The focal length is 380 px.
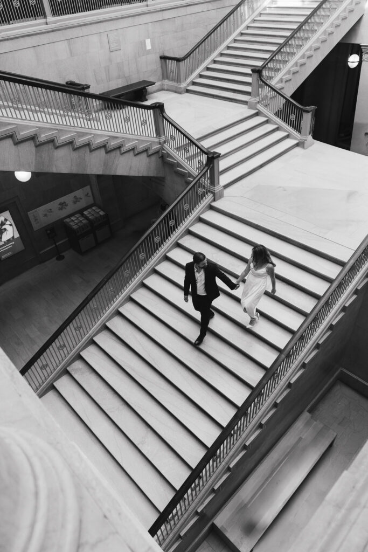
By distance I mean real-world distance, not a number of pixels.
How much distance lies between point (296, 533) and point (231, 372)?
3.01 metres

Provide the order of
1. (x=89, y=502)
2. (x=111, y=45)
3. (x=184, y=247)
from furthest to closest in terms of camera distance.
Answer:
(x=111, y=45) > (x=184, y=247) > (x=89, y=502)

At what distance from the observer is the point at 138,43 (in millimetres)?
12320

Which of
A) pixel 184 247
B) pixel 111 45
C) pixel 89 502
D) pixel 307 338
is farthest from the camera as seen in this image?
pixel 111 45

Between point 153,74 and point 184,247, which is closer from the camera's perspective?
point 184,247

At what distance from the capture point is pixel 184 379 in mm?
7051

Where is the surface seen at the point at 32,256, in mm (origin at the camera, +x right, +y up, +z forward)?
(-5219, 676, 13078)

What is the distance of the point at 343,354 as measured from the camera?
892cm

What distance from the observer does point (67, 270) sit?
13.0m

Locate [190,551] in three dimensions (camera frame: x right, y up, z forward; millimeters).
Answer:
(107, -4558, 6297)

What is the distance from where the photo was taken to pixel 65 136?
827cm

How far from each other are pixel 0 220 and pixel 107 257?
11.9ft

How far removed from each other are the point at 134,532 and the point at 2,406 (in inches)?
25.5

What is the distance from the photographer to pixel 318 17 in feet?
40.6

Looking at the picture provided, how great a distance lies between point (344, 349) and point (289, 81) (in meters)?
8.81

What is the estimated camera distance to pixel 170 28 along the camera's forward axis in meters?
13.0

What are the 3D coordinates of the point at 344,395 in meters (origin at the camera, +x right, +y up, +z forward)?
(3.83, -2.86, 9.11)

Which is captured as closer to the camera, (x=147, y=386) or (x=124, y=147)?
(x=147, y=386)

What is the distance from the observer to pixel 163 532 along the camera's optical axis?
18.3 feet

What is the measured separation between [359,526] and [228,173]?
368 inches

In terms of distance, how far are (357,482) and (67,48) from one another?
39.8ft

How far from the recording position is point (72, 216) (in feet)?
44.7

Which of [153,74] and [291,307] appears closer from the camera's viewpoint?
[291,307]
